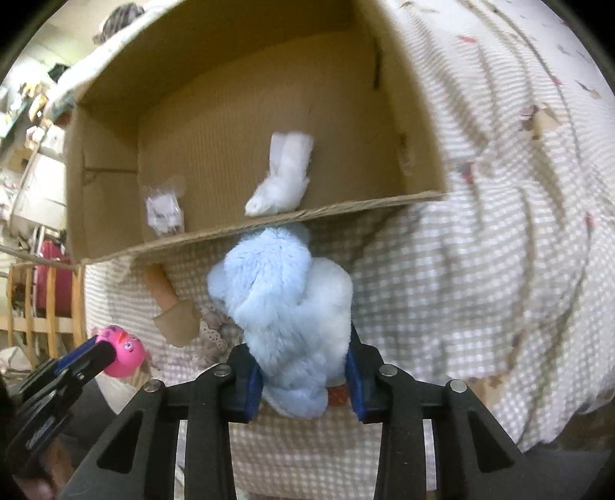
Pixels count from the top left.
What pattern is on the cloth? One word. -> Checkered
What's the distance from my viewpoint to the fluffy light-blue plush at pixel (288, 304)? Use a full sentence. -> The fluffy light-blue plush at pixel (288, 304) appears at a camera distance of 3.3 inches.
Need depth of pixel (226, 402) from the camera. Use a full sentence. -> From the lens, pixel (226, 402) is about 2.7 inches away.
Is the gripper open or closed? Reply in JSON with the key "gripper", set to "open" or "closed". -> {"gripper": "closed"}
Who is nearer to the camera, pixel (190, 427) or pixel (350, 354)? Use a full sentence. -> The nearer to the camera, of pixel (190, 427) and pixel (350, 354), is pixel (190, 427).
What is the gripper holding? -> The gripper is holding a fluffy light-blue and white plush.
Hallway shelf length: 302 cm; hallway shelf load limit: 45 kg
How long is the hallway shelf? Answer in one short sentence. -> The hallway shelf is 302 cm long.
